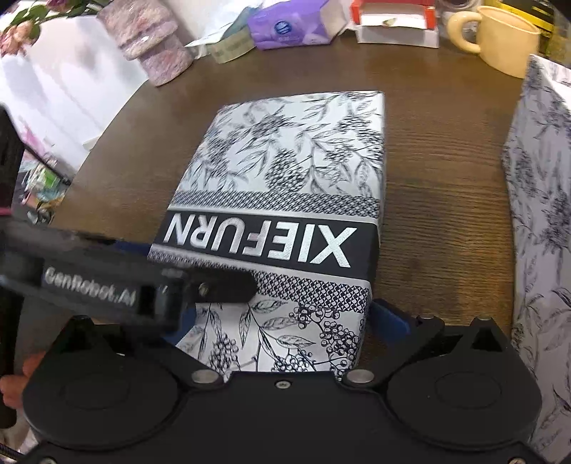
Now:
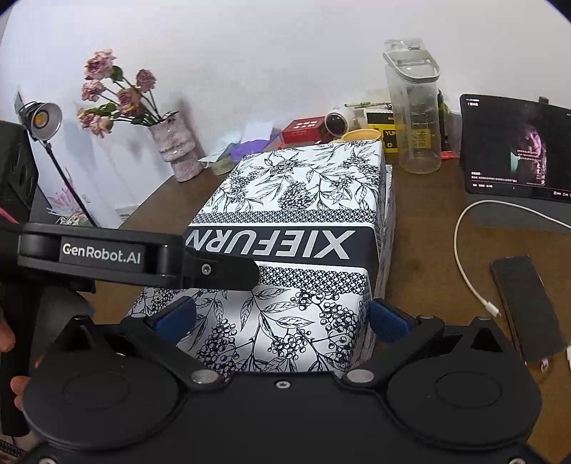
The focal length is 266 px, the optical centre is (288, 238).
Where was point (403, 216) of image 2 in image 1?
[489, 237]
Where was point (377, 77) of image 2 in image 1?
out of view
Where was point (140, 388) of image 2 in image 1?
on the gripper
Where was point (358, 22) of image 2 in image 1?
out of view
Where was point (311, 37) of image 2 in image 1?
out of view
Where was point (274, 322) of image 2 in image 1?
moved
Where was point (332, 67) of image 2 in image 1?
out of view
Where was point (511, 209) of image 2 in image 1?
out of view
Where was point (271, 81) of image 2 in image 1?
out of view
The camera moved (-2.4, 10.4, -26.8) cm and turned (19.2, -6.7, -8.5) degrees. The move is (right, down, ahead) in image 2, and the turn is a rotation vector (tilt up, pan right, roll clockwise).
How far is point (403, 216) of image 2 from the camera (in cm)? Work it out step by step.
In image 1: (489, 237)
Lens distortion: too large to triangulate
Depth ≈ 39.1 cm
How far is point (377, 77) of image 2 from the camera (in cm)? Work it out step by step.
In image 1: out of view, so can't triangulate
Depth ≈ 53.6 cm
